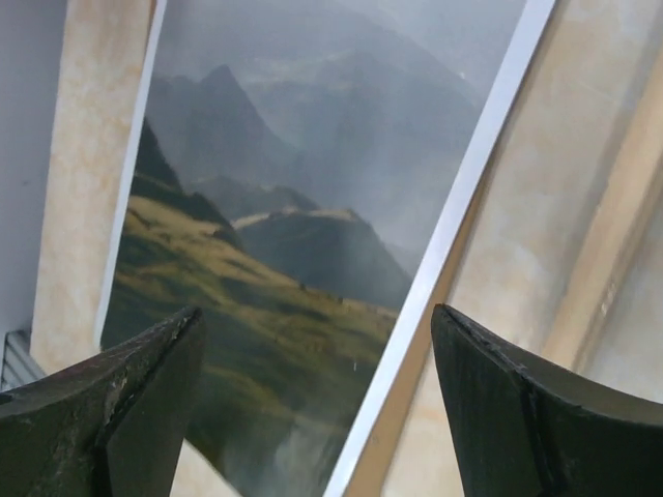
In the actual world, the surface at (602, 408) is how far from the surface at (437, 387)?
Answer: ~0.186 meters
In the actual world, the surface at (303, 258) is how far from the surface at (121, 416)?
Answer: ~0.211 meters
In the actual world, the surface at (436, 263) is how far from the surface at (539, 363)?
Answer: ~0.148 meters
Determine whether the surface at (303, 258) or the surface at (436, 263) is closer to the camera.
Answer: the surface at (436, 263)
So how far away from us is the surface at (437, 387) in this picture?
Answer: ~0.247 meters
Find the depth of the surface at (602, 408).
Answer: ~0.069 meters
